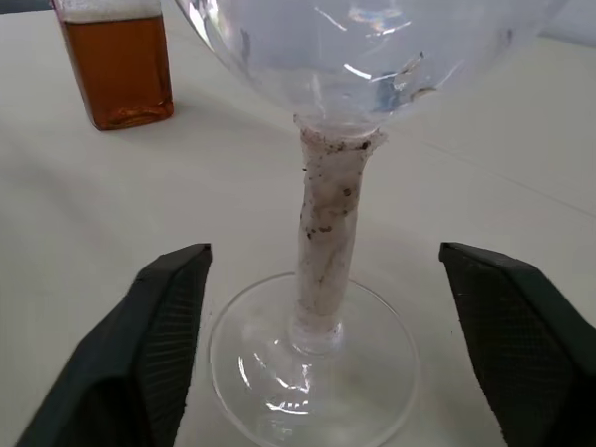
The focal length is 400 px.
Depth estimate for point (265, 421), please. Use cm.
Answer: The camera is 11.2 cm from point (265, 421).
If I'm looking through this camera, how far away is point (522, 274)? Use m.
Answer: About 0.074 m from the camera.
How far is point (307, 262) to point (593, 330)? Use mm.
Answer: My estimate is 58 mm.
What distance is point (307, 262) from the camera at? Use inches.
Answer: 3.9 in, roughly.
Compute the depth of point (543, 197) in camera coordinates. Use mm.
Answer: I'd say 218 mm.
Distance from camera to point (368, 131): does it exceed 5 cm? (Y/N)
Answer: Y
